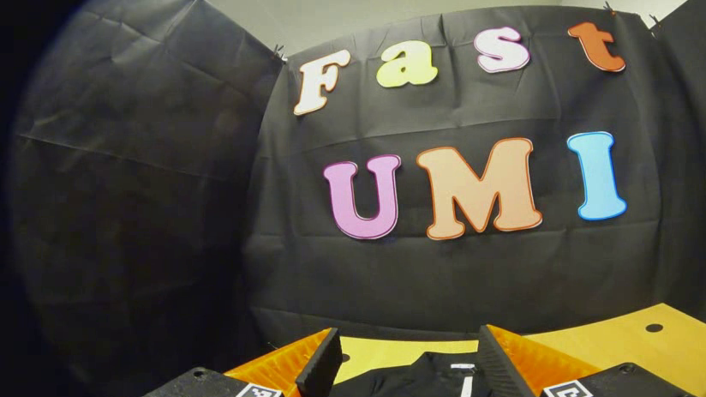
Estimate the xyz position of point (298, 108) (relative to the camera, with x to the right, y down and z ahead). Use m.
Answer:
(-0.253, -0.440, 1.118)

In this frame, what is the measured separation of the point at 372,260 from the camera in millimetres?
840

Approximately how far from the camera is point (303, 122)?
1085 mm

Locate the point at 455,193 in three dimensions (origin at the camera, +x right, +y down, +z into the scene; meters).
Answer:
(0.283, -0.017, 0.713)

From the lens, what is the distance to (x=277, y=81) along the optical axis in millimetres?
1201

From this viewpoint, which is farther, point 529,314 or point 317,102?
point 317,102

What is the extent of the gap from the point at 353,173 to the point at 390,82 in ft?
1.29

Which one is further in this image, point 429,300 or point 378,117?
point 378,117

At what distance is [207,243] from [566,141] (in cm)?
118.4

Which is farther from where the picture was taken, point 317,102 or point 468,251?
point 317,102

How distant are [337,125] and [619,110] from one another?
97.1cm

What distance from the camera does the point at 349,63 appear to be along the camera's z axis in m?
1.01

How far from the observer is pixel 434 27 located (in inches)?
32.10

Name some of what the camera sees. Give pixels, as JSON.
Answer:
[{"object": "table", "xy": [633, 344]}]

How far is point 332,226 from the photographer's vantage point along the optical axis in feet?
3.08

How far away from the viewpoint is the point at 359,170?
0.90m

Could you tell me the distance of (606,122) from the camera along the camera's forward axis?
19.10 inches

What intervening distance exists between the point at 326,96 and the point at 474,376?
3.752 ft
